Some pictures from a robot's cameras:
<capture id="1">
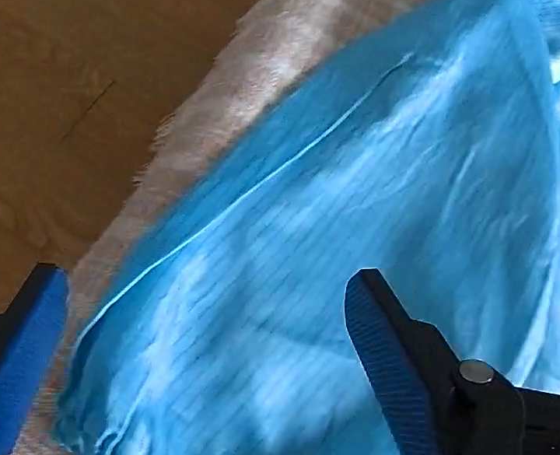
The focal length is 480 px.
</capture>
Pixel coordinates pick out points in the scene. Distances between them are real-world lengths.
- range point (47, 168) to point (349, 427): 0.414 m
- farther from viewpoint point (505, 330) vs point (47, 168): point (47, 168)
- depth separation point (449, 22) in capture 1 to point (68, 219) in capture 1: 0.214 m
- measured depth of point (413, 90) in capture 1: 0.214 m
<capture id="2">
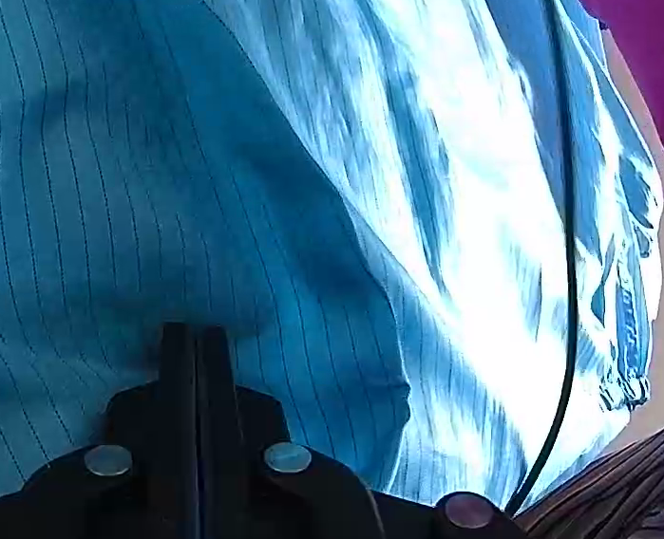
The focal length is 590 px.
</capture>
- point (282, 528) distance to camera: 0.075 m
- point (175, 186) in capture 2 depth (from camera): 0.118 m
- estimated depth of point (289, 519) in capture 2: 0.076 m
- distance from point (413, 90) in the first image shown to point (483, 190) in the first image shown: 0.057 m
